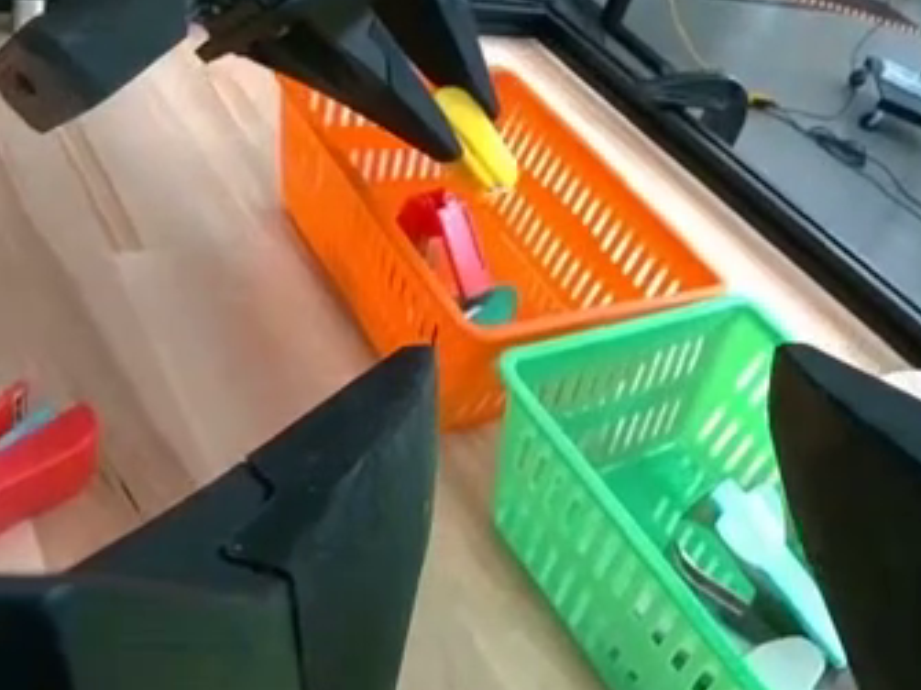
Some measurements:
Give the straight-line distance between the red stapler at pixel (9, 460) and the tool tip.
About 0.172 meters.
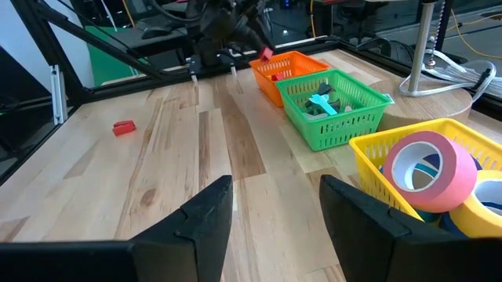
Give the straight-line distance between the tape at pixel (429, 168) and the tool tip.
About 0.196 meters.
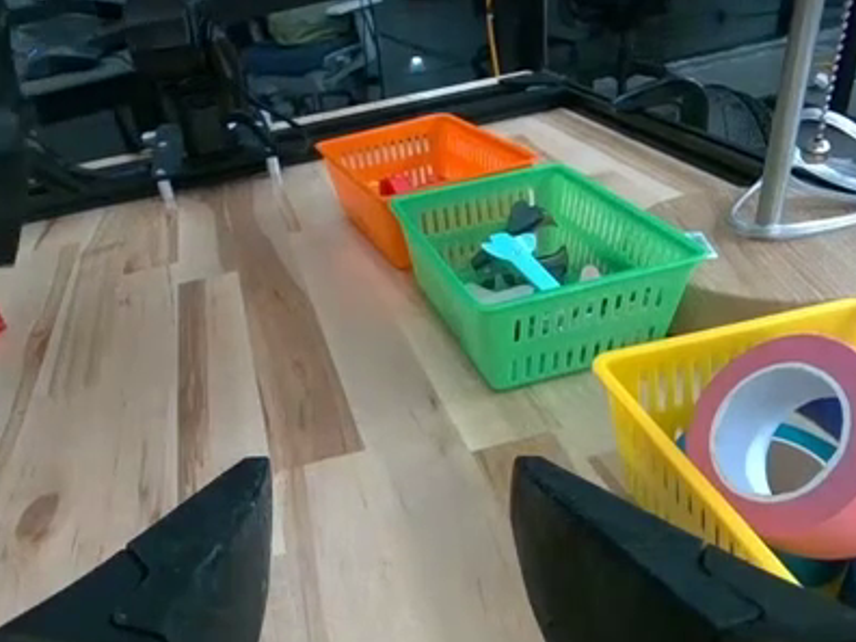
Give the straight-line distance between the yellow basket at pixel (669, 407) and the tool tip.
About 0.198 meters.
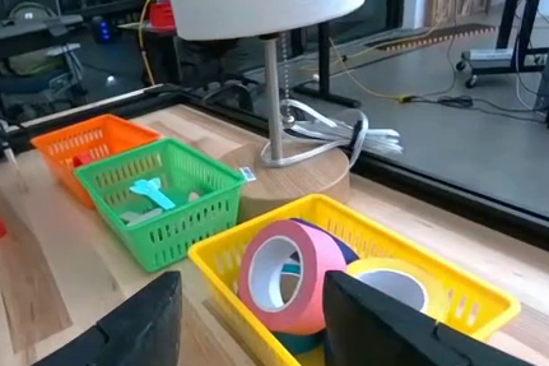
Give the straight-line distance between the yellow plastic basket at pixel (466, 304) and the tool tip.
About 0.163 meters.
